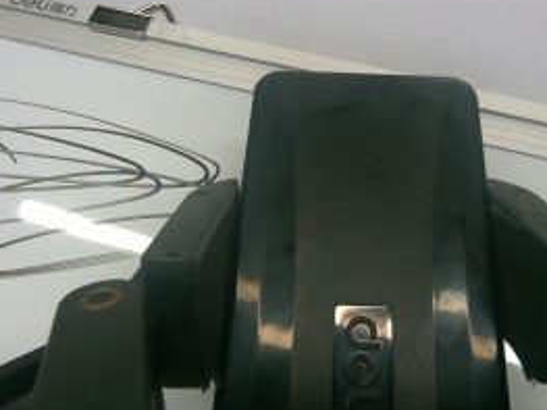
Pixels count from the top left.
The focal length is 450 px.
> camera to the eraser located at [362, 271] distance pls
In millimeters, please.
I'd say 80 millimeters.
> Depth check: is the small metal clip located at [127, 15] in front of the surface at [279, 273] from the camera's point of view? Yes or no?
no
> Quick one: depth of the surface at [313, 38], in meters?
It's about 0.155 meters away.
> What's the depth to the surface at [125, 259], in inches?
4.7 inches, roughly.
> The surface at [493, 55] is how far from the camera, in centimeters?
The camera is 14.6 centimeters from the surface at [493, 55].
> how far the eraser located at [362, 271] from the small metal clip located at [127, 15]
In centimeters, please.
Close to 11.4 centimeters.
